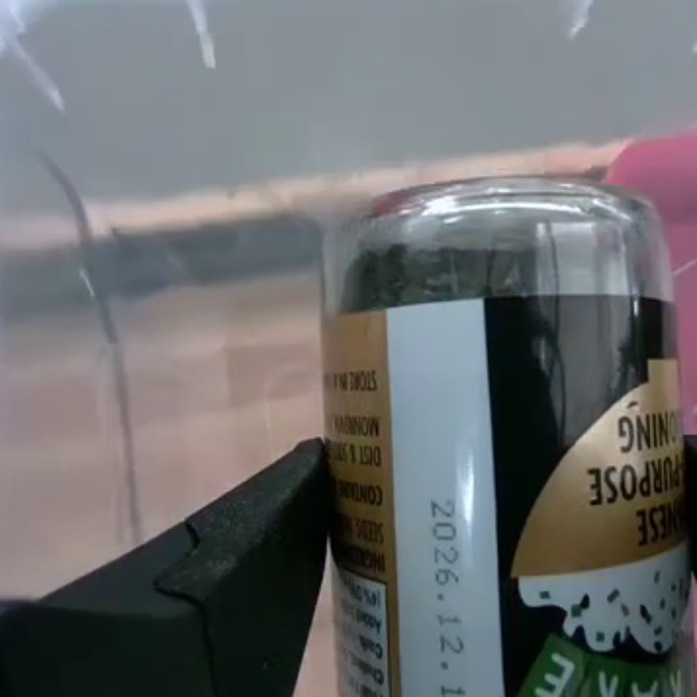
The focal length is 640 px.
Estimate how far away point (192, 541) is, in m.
0.070
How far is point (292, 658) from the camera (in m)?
0.085
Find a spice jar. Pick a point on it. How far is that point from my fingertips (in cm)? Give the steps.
Where the fingertips would meet: at (499, 465), depth ≈ 11.0 cm
Spice jar: at (492, 427), depth ≈ 8.2 cm
Ahead = object depth - fingertip depth = 8.2 - 11.0 = -2.8 cm
Right of the fingertips ≈ -0.3 cm
Down from the fingertips ≈ -1.0 cm
Total distance = √(ahead² + right² + down²) = √((-2.8)² + (-0.3)² + (-1.0)²) = 3.0 cm
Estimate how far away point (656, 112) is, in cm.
31.5
